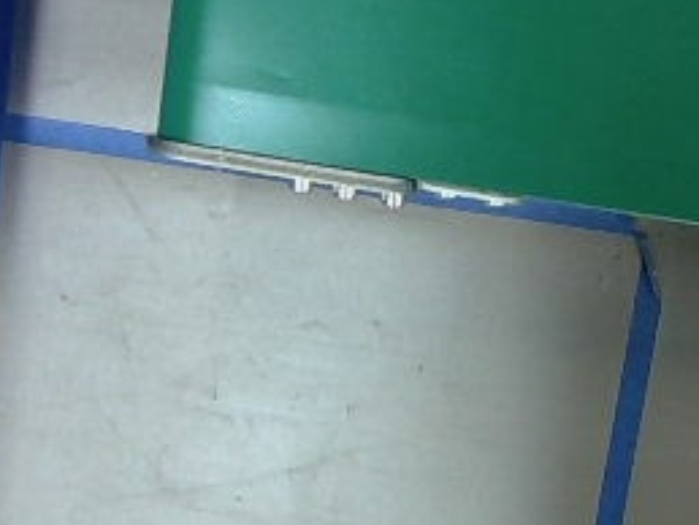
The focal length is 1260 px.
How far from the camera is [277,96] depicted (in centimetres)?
38.2

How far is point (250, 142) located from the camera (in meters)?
0.384

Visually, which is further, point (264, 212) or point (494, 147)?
point (264, 212)

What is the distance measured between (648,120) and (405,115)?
7.3 centimetres

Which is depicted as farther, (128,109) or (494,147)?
(128,109)

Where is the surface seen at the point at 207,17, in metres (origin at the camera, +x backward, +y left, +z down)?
(-0.382, 0.041, -0.073)

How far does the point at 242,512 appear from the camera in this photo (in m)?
0.479

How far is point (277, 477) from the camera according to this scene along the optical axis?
0.475m

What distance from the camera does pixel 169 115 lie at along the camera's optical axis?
1.272 feet

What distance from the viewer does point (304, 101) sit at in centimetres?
38.1

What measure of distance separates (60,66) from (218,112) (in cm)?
10.2

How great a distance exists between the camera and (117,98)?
1.515ft

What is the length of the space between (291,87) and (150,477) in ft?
0.574

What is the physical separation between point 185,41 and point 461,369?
0.516 feet

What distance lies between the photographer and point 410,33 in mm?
375

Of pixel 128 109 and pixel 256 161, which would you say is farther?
pixel 128 109

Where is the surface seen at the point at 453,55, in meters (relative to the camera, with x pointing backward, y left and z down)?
(-0.374, -0.031, -0.062)

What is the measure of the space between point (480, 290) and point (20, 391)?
0.172m

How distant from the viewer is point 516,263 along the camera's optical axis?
1.483 feet

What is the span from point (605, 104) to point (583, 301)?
10.3cm

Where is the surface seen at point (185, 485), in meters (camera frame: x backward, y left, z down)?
(-0.480, 0.060, 0.083)
